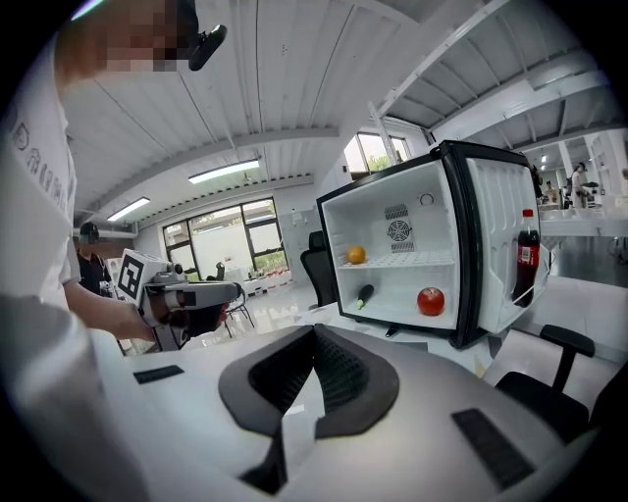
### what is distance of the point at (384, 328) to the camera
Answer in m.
0.436

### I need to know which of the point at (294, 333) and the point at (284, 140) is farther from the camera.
point at (284, 140)

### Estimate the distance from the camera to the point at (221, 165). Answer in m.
2.374

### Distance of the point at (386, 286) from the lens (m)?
0.610

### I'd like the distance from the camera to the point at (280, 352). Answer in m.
0.070

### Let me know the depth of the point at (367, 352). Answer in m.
0.064

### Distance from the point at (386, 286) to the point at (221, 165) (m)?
3.321

